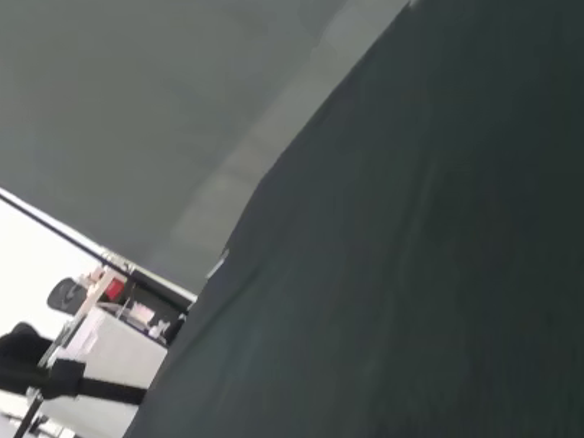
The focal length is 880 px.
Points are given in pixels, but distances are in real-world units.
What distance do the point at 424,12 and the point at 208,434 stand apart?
40.9 cm

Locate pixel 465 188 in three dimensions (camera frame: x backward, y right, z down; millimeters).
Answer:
(-364, 71, -13)

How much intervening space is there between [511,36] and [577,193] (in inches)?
7.75

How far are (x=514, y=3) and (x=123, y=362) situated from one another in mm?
2581

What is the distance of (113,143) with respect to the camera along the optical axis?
2207 mm

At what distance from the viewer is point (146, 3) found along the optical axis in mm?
1920

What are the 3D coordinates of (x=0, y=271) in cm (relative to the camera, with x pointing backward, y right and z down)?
(-722.8, -240.3, 43.5)

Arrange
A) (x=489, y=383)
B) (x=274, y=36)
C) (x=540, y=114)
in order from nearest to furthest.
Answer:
(x=489, y=383)
(x=540, y=114)
(x=274, y=36)

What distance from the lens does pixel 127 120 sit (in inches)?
84.54

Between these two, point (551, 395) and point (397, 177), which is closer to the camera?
point (551, 395)

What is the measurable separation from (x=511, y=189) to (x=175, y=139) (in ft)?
6.20

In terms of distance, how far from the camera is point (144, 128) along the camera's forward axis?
2159 mm

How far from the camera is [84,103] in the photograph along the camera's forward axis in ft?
7.02

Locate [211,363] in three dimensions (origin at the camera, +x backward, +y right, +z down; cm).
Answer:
(-62.0, -5.7, 10.3)

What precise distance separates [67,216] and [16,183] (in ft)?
0.53

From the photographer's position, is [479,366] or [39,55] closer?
[479,366]

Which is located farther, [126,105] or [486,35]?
[126,105]

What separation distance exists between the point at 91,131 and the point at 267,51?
0.54 m

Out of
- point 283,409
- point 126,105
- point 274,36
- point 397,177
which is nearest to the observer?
point 283,409

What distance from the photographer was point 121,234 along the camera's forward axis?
2437 millimetres

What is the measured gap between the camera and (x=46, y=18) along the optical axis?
6.567ft

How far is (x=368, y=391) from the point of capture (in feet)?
1.05

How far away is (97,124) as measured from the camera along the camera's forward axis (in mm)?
2176
